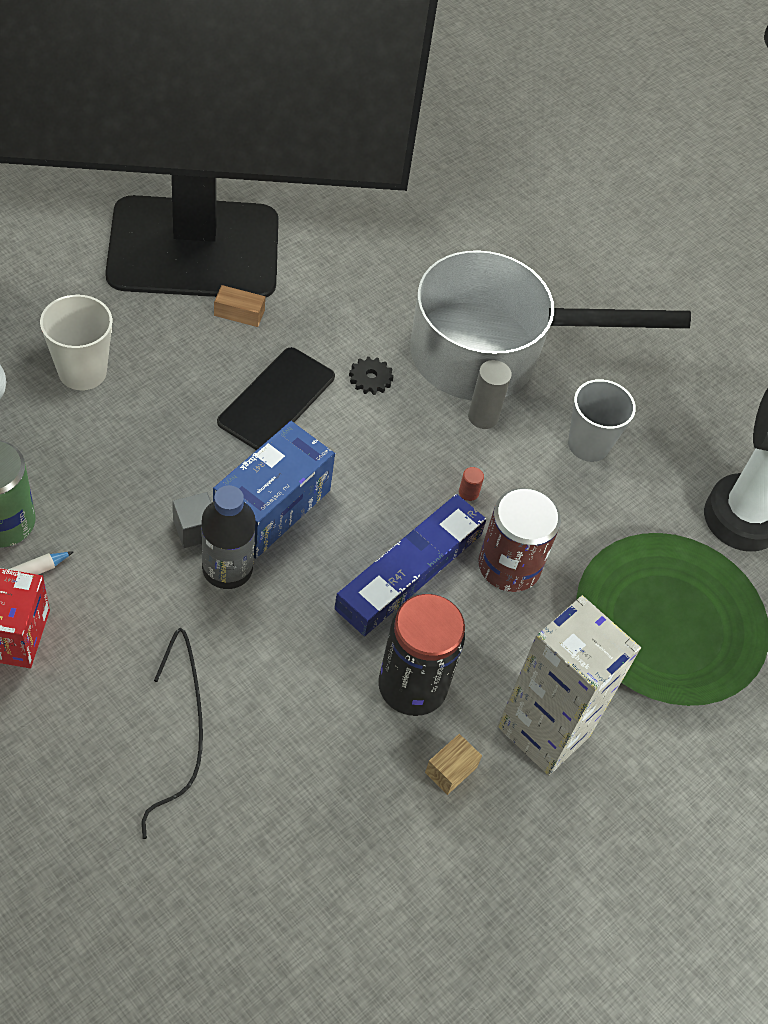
**Question:** Camera distance of point x=674, y=209? (Unit: m)
**Answer:** 1.90 m

**Question:** How far away does the cylinder seen at x=471, y=483 sit from the point where this was shot? (Unit: m)
**Answer:** 1.55 m

**Question:** please estimate depth for the cup seen at x=78, y=329
(Unit: m)
**Answer:** 1.60 m

